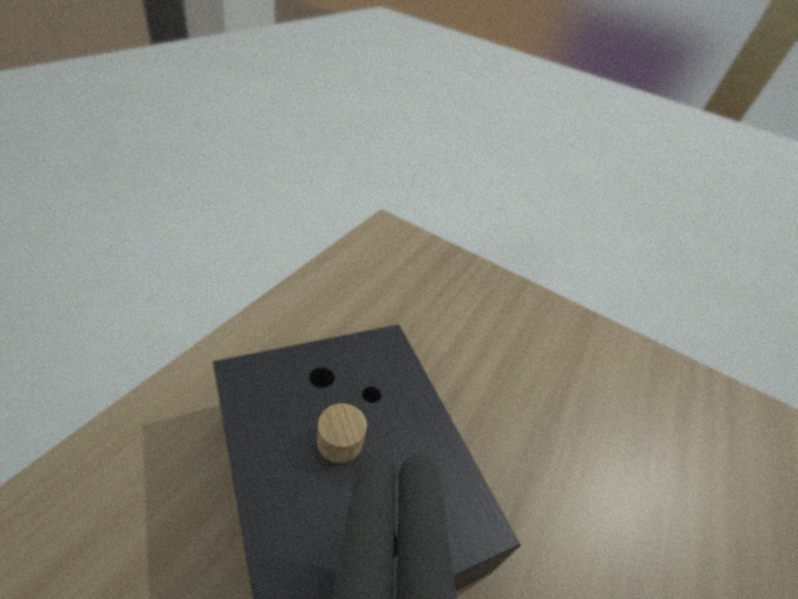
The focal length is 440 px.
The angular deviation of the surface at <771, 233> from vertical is 90°.
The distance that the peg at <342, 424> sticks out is 1 cm.
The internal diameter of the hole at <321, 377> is 1 cm.
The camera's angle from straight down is 47°.
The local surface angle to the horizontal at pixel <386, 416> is 0°.
